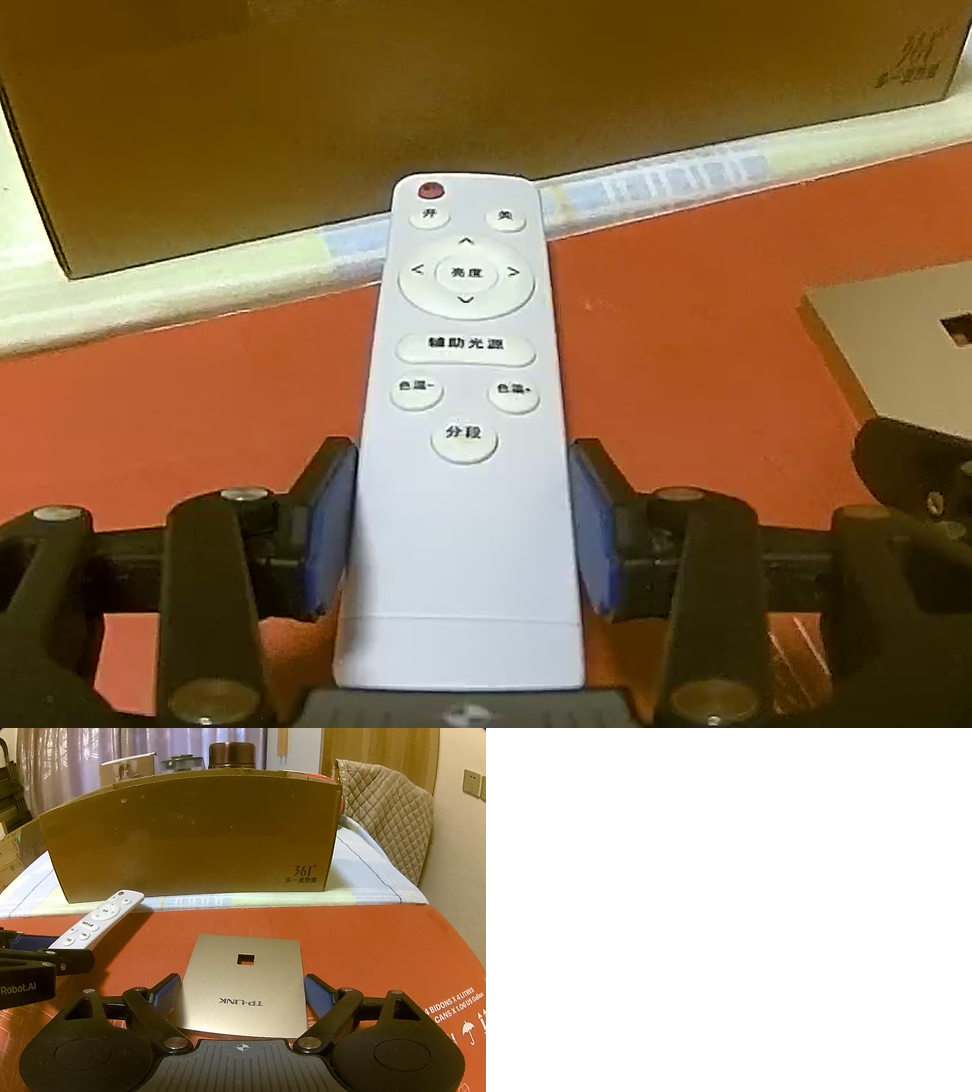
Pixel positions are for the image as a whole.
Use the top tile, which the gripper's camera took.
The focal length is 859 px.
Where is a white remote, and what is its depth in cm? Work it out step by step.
Pixel: (465, 393)
Edges: (361, 431), (565, 431)
Apparent size = 565 − 361 = 204 px
Actual size ≈ 3.7 cm
Depth = focal length × actual size / apparent size = 859 × 3.7 / 204 = 15.6 cm
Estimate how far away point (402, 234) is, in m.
0.199
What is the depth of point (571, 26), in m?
0.225
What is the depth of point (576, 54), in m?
0.232
